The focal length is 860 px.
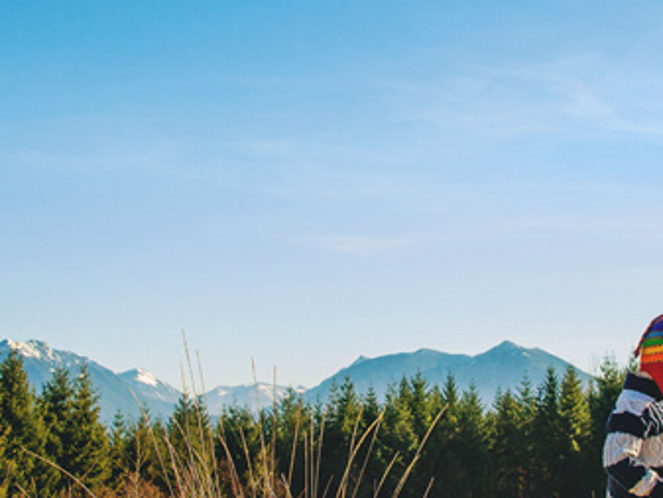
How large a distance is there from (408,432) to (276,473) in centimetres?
3628

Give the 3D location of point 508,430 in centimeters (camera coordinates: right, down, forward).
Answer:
(935, 951, 4433)

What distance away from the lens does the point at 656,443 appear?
190 inches

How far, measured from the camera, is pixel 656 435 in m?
4.83

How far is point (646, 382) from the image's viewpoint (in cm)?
495

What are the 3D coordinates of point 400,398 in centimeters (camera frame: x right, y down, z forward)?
(363, 772, 4393)

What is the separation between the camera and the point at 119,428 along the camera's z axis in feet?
123

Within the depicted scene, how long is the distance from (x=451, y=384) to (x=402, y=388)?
10339mm

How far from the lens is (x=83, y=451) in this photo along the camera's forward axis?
35761mm

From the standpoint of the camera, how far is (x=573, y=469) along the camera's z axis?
131 feet

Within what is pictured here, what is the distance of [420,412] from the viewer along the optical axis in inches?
1714

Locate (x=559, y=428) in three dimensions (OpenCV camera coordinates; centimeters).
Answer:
(1108, 867, 4071)

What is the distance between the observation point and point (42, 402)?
36493 mm

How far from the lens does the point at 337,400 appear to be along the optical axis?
46.1 meters
